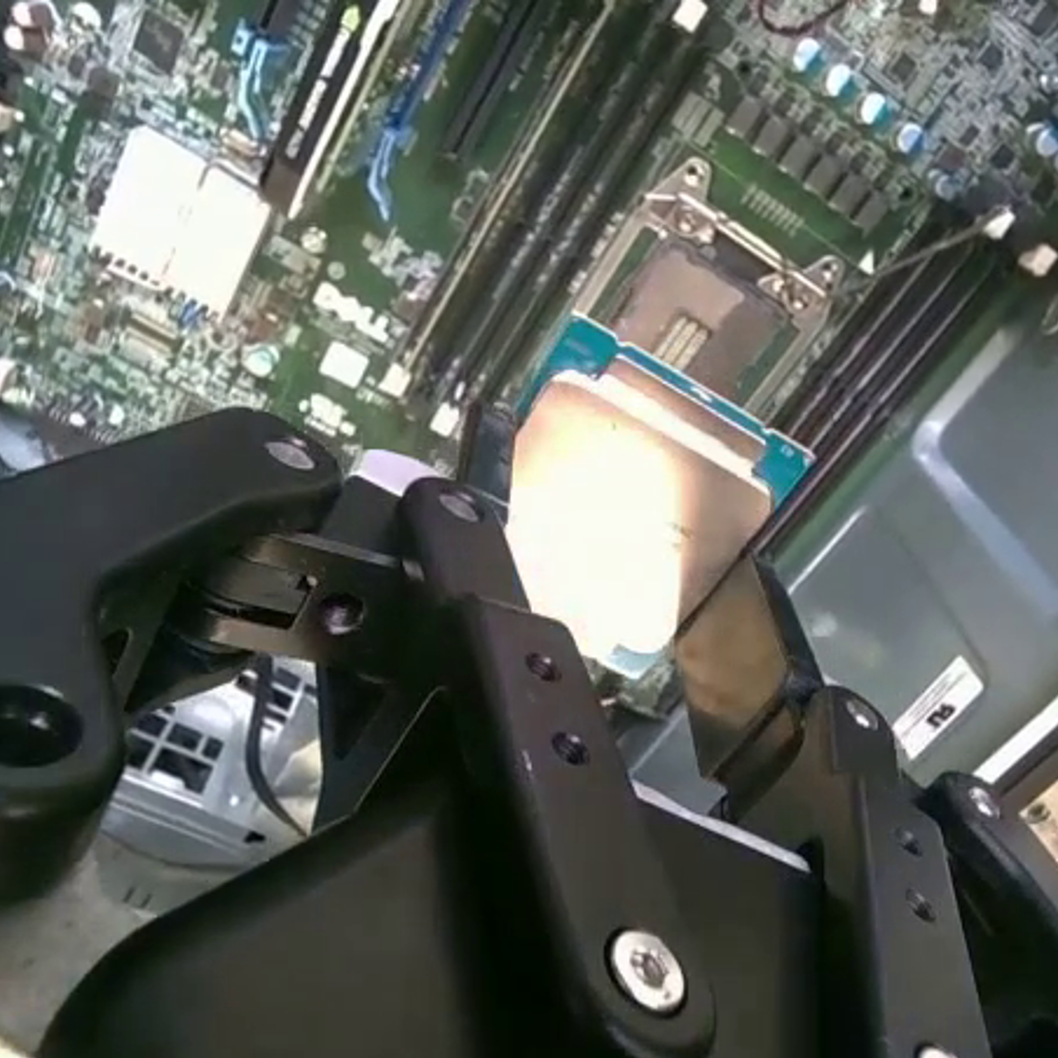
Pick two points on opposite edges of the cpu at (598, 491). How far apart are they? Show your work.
Actual span ≈ 4.1 cm
Opposite edges: (515, 439), (725, 571)
Span in the image = √((725 - 515)² + (571 - 439)²) = 248 px
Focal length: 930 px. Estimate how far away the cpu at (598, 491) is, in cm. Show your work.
Depth = focal length × actual span / span in the image = 930 × 4.1 / 248 = 15.4 cm
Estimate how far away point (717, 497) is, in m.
0.147
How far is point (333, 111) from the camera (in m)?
0.218
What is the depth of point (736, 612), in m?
0.150
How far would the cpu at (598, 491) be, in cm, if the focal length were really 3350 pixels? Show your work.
Depth = focal length × actual span / span in the image = 3350 × 4.1 / 248 = 55.4 cm
